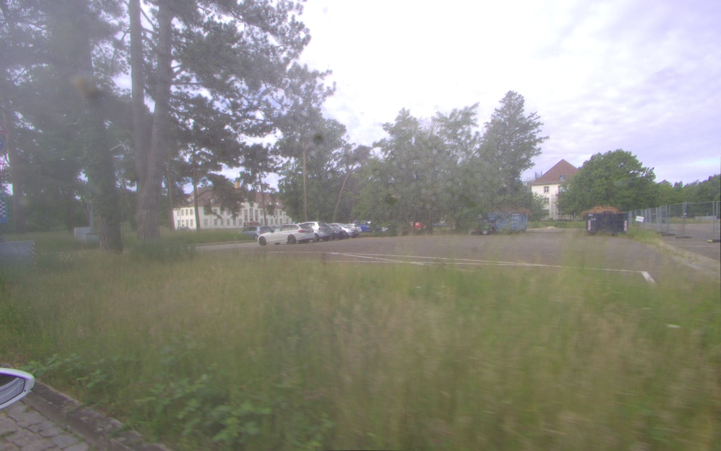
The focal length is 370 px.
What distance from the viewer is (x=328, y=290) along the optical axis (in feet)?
19.2

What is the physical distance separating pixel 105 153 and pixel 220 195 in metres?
26.6

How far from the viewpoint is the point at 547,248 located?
16650 mm

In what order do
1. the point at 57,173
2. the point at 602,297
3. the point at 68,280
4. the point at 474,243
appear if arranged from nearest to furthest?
1. the point at 602,297
2. the point at 68,280
3. the point at 474,243
4. the point at 57,173

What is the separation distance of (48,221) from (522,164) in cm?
7968

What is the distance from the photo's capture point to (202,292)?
5198mm

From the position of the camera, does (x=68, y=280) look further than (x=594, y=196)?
No

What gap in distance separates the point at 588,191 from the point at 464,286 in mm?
77431

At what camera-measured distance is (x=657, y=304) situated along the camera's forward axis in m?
3.80

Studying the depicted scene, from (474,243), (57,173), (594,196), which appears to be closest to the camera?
(474,243)

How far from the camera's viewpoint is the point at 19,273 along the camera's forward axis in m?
8.14

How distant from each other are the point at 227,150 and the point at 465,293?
51.2ft

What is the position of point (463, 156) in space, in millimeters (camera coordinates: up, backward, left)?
(6056, -30550, -8493)

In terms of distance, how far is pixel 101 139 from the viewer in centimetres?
1358

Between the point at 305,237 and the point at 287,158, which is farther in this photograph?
the point at 305,237

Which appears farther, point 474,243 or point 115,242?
point 474,243

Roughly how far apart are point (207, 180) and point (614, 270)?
41930 millimetres

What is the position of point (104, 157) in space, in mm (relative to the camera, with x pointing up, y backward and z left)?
(2612, -13434, 9329)

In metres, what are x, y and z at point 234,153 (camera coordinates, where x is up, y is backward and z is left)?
(3.68, -17.87, 6.12)

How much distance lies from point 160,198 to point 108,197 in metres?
1.69

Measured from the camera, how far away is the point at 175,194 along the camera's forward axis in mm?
78188

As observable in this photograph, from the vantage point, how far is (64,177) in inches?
1414

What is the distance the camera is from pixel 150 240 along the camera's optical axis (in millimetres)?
11513
